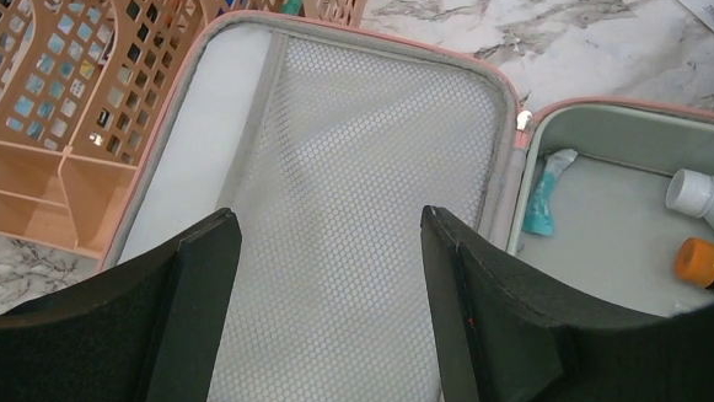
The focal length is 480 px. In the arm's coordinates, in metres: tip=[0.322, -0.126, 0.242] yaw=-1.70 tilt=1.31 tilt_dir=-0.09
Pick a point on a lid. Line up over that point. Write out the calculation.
Lid: at (698, 258)
Spot straight below the gripper: (375, 290)
Offset right in the image ≈ 0.197 m
Offset up in the image ≈ 0.020 m
Image right, in the arm's axes = (cos(yaw), sin(yaw)) = (cos(-1.70), sin(-1.70)) = (-0.129, -0.992)
Image up, in the arm's axes = (-sin(yaw), cos(yaw)) = (0.992, -0.129)
Move = offset right * image right + offset up * image up = 0.197 * (-0.129, -0.992) + 0.020 * (0.992, -0.129) = (-0.006, -0.198) m
Target = tip + move = (0.322, -0.126) + (-0.006, -0.198) = (0.316, -0.324) m
Distance to move = sqrt((-0.006)^2 + (-0.198)^2) = 0.198 m
Lined up already (within 0.02 m)? 0.198 >= 0.02, so no
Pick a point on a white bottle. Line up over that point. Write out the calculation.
White bottle: at (698, 194)
Spot straight below the gripper: (375, 290)
Offset right in the image ≈ 0.208 m
Offset up in the image ≈ 0.059 m
Image right, in the arm's axes = (cos(yaw), sin(yaw)) = (cos(-1.70), sin(-1.70)) = (-0.129, -0.992)
Image up, in the arm's axes = (-sin(yaw), cos(yaw)) = (0.992, -0.129)
Move = offset right * image right + offset up * image up = 0.208 * (-0.129, -0.992) + 0.059 * (0.992, -0.129) = (0.032, -0.214) m
Target = tip + move = (0.322, -0.126) + (0.032, -0.214) = (0.354, -0.340) m
Distance to move = sqrt(0.032^2 + (-0.214)^2) = 0.216 m
Lined up already (within 0.02 m)? 0.216 >= 0.02, so no
